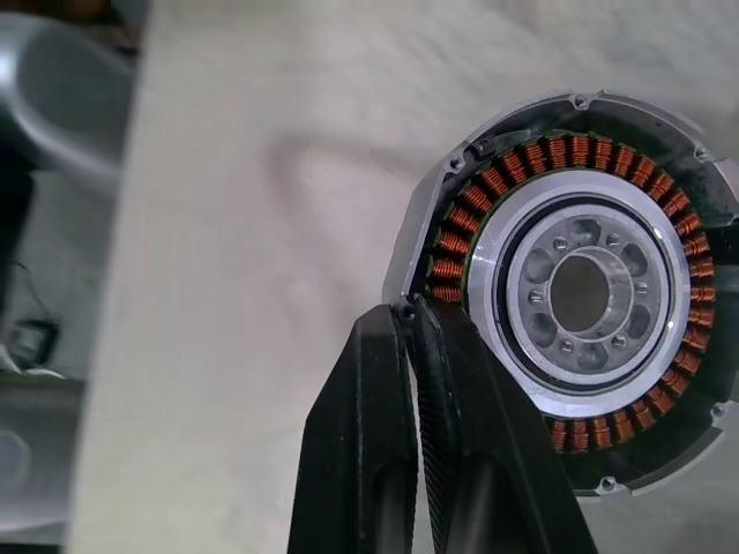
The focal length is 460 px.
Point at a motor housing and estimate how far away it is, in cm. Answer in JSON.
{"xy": [576, 296], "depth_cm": 10.9}
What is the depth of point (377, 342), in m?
0.075
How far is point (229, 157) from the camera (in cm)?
15.9
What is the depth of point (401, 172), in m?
0.160
